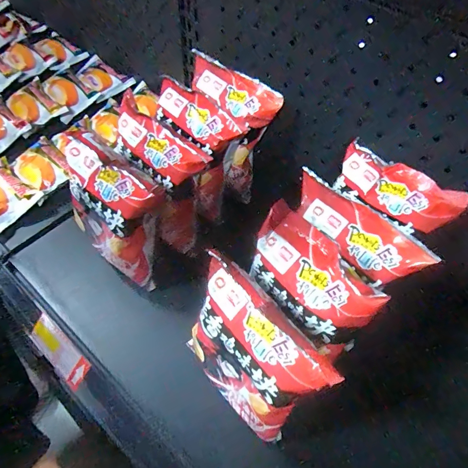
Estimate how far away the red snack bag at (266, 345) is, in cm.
31.1
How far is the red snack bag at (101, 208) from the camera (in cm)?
40.1
